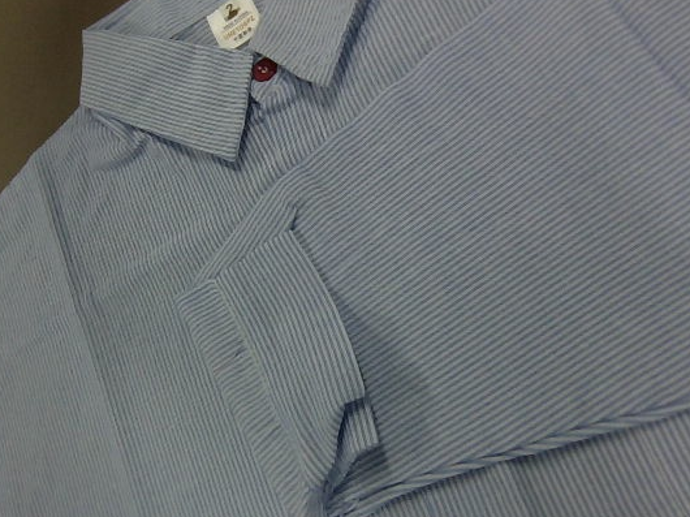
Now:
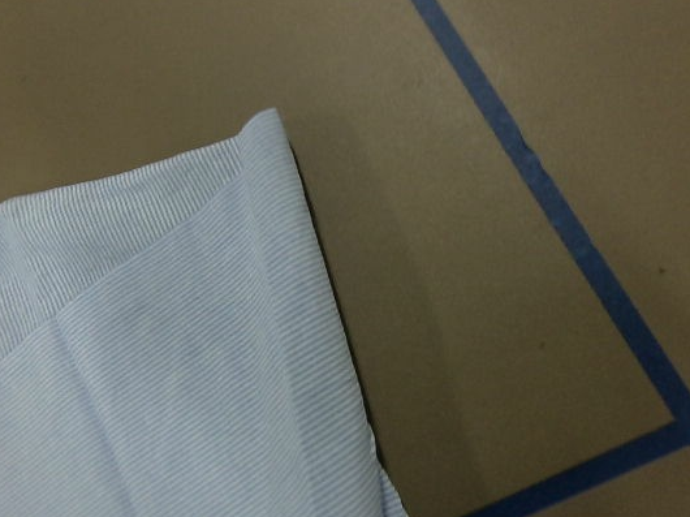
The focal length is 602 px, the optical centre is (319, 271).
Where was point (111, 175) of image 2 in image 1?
out of view
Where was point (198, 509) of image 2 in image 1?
out of view
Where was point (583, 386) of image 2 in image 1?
out of view
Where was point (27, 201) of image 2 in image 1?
out of view
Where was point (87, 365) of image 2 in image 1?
out of view
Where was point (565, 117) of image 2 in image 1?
out of view
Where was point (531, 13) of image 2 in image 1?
out of view
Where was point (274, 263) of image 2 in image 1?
out of view
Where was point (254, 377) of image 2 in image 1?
out of view
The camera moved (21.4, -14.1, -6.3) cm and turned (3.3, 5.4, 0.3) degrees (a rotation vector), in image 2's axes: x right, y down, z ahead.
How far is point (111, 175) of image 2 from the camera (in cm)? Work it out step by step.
In image 1: out of view, so can't triangulate
Depth ~ 32.7 cm
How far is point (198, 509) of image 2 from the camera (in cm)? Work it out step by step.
In image 1: out of view, so can't triangulate
Depth ~ 27.4 cm
